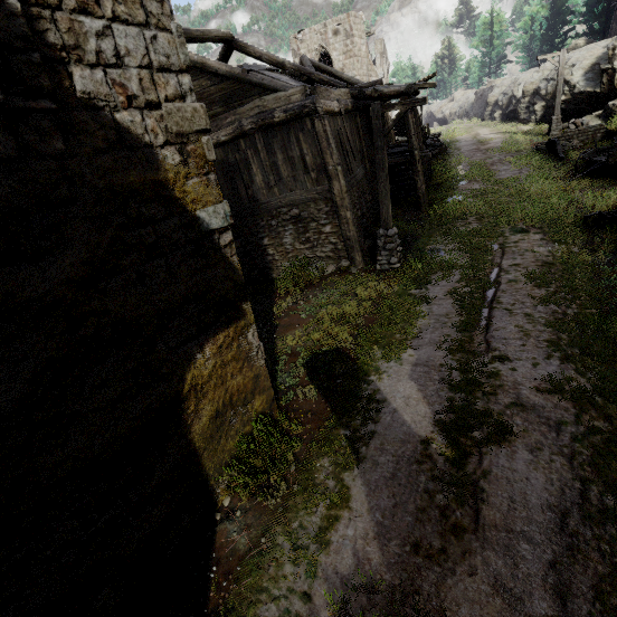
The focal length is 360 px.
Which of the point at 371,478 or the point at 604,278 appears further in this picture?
the point at 604,278

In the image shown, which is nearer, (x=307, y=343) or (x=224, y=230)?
(x=224, y=230)

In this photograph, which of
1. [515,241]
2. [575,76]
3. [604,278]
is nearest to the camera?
[604,278]

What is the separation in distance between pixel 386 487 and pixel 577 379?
391cm

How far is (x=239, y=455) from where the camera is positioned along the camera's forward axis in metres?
6.04

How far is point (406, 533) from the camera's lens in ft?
15.2

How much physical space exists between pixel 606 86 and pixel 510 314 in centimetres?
2554

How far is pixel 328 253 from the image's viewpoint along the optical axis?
12433 millimetres

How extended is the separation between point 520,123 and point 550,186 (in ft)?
70.2

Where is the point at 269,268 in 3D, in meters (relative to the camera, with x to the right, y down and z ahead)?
(-1.44, -1.49, 13.50)

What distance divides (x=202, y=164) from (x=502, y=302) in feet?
24.1

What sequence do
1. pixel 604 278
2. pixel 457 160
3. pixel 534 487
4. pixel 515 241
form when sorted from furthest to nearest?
pixel 457 160 → pixel 515 241 → pixel 604 278 → pixel 534 487

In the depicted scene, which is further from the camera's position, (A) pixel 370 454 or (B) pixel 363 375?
(B) pixel 363 375

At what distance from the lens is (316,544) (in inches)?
189

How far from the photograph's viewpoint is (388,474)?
5.36 m

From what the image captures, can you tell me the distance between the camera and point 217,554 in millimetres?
5160

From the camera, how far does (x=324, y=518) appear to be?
16.7 feet

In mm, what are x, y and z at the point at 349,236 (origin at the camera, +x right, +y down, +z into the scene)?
(1361, -2391, 11820)

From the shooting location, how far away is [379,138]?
10.3 m

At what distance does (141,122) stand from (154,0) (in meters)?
1.47

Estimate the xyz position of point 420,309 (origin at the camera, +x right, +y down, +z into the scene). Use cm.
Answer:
(287, 1, 904)

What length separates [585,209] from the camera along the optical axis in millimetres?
11865

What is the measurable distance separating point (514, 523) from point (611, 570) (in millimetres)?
968
